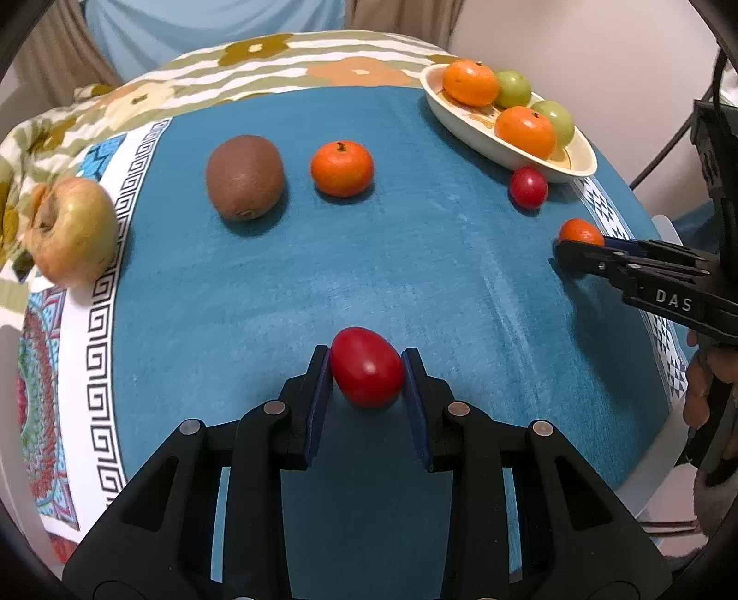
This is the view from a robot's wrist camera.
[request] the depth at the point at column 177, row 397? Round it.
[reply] 11 centimeters
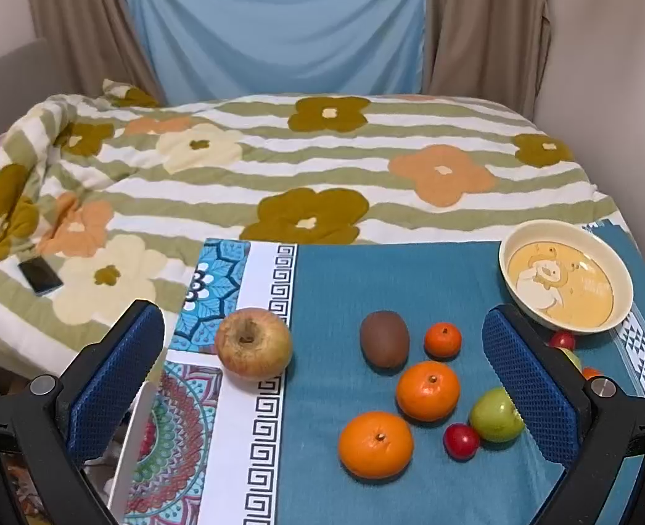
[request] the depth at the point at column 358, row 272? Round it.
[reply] 47 centimeters
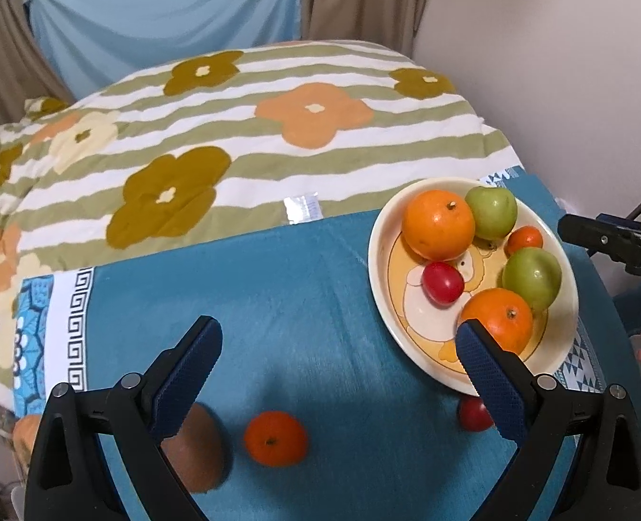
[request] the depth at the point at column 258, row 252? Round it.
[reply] 25 centimeters
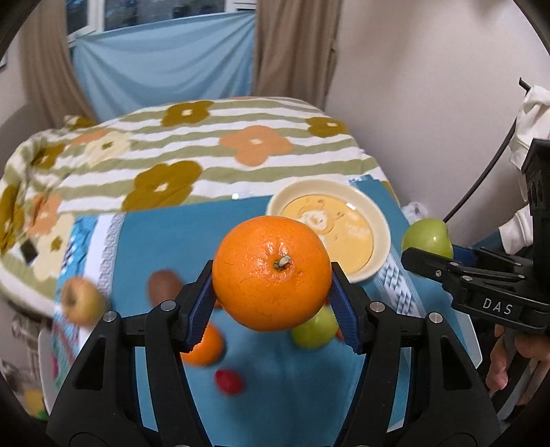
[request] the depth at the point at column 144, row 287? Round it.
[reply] 24 centimeters
